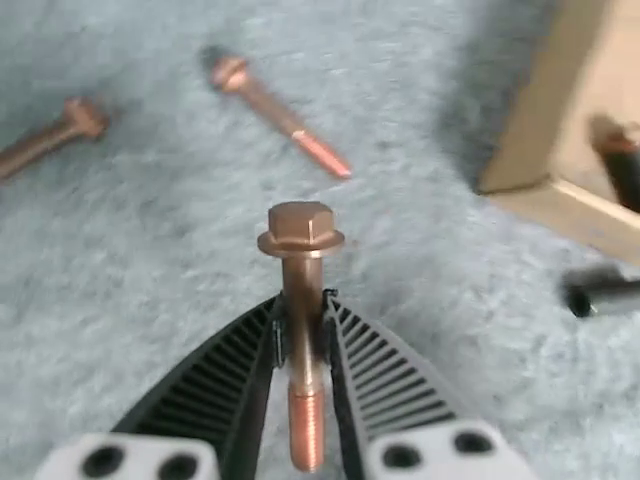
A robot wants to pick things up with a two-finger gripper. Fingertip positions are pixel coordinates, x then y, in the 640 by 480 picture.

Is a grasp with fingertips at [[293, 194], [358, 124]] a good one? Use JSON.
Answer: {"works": true}

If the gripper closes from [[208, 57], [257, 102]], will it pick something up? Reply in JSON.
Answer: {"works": false, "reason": "finger_hits_object"}

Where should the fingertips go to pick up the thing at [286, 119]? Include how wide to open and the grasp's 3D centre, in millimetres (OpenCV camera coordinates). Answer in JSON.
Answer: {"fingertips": [[263, 148], [306, 99]], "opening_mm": 31, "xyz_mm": [-16, -53, 209]}

